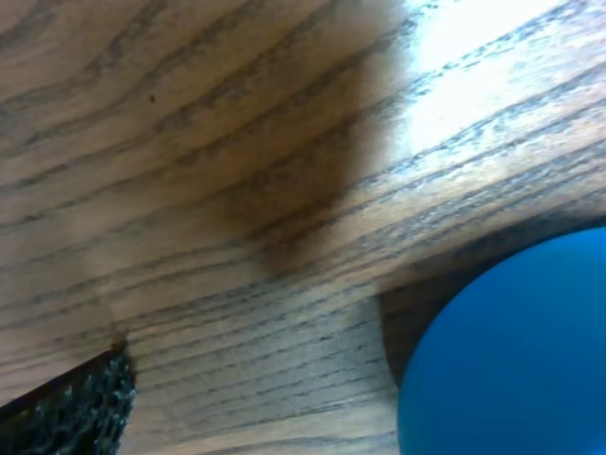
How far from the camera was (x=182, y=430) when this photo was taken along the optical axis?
109mm

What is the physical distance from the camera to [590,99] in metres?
0.070

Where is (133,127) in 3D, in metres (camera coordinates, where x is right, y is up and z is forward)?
(-0.031, 0.018, 0.076)

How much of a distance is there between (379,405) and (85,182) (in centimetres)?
8.4

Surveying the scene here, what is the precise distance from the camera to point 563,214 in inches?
3.13

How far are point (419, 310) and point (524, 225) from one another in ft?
0.093

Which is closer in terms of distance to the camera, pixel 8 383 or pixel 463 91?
pixel 463 91

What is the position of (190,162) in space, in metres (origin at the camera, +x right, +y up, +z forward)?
(-0.021, 0.012, 0.078)

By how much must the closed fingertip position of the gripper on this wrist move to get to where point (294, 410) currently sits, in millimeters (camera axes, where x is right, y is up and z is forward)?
(-5, -13, 10)

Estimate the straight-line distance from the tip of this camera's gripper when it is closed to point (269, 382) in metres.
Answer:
0.013

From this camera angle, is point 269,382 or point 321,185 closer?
point 321,185

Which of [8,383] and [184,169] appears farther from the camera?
[8,383]

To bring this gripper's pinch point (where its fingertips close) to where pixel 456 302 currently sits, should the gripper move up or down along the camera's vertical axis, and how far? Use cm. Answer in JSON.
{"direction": "up", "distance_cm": 1.9}

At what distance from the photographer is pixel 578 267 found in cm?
6.6

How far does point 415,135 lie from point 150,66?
0.157 ft

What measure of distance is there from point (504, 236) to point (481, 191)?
1.2cm

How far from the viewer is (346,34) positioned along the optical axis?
68 millimetres

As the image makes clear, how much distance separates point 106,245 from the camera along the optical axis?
8.6 centimetres

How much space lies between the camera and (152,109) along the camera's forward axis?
7.4cm

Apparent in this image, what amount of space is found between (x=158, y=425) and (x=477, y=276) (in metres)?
0.089

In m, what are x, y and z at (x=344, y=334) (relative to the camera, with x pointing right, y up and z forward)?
(0.010, -0.025, 0.094)

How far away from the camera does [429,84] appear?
0.070 m

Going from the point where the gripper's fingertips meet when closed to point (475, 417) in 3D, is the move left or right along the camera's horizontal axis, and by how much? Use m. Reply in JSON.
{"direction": "right", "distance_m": 0.021}

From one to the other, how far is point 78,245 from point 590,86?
0.336 ft

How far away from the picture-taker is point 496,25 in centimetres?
6.6
